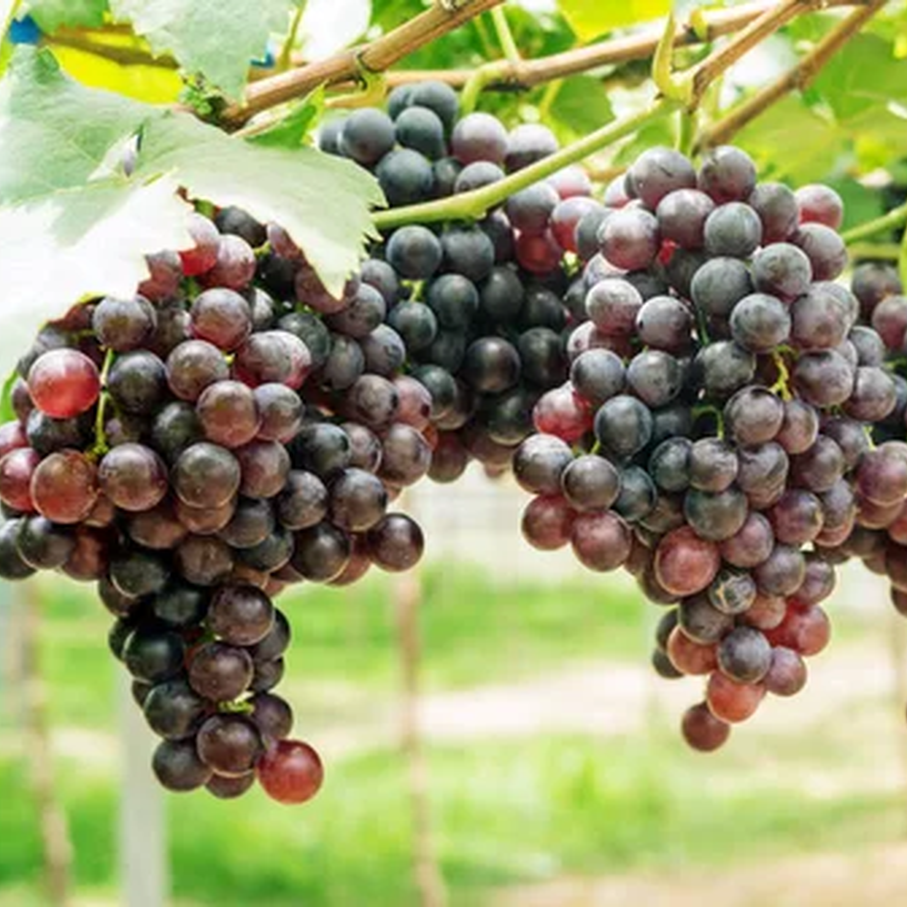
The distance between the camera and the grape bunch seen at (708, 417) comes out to 77.1 cm.
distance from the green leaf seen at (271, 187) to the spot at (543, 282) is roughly 13.9 cm
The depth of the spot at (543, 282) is 83.7 cm.
